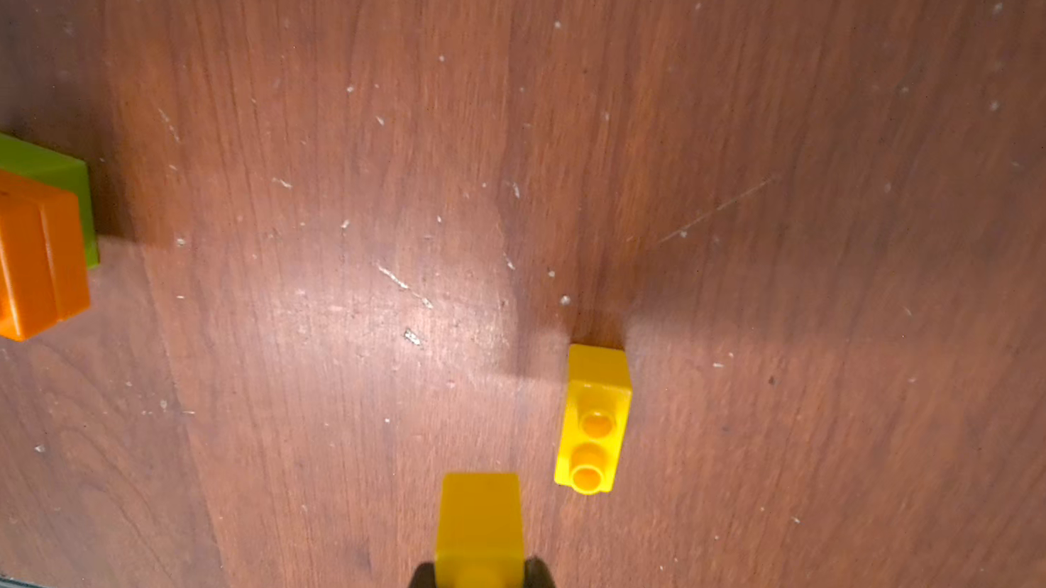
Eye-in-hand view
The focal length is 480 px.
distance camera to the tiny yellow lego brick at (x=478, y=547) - 91 millimetres
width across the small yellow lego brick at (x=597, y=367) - 14 millimetres
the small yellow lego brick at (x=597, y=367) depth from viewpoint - 120 millimetres
